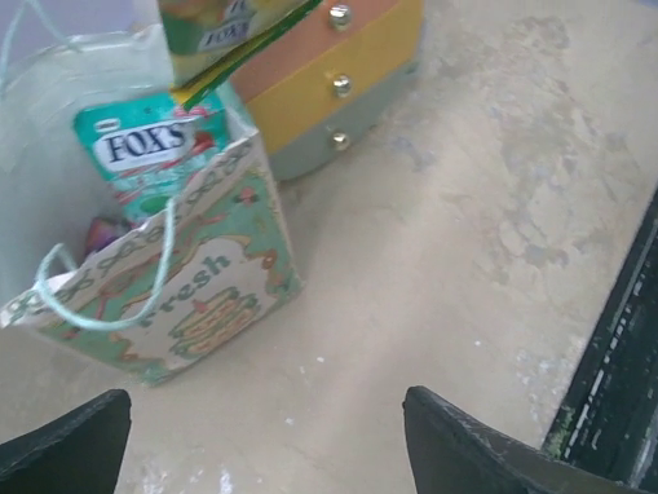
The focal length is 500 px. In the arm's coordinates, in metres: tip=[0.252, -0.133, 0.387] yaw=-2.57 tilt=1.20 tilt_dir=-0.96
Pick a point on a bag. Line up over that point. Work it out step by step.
Bag: pixel (204, 268)
Going straight down, the gripper lands at: (317, 474)
Error right in the image ≈ -0.075 m
Error up in the image ≈ 0.140 m
Image right, in the arm's axes = (cos(yaw), sin(yaw)) = (cos(-2.57), sin(-2.57)) = (-0.841, -0.541)
Image up, in the arm's axes = (-sin(yaw), cos(yaw)) = (0.541, -0.841)
Move = error right × image right + error up × image up = -0.075 × (-0.841, -0.541) + 0.140 × (0.541, -0.841) = (0.139, -0.077) m
New position = tip + move = (0.252, -0.133) + (0.139, -0.077) = (0.391, -0.210) m
Distance to move = √(0.139² + (-0.077)²) = 0.159 m
Lined up already (within 0.02 m)? 0.159 ≥ 0.02, so no
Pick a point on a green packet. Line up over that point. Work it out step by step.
Green packet: pixel (148, 145)
Going straight down, the gripper lands at: (317, 474)
Error right in the image ≈ -0.124 m
Error up in the image ≈ 0.242 m
Image right, in the arm's axes = (cos(yaw), sin(yaw)) = (cos(-2.57), sin(-2.57)) = (-0.841, -0.541)
Image up, in the arm's axes = (-sin(yaw), cos(yaw)) = (0.541, -0.841)
Move = error right × image right + error up × image up = -0.124 × (-0.841, -0.541) + 0.242 × (0.541, -0.841) = (0.235, -0.136) m
New position = tip + move = (0.252, -0.133) + (0.235, -0.136) = (0.487, -0.269) m
Distance to move = √(0.235² + (-0.136)²) = 0.272 m
Lined up already (within 0.02 m)? 0.272 ≥ 0.02, so no
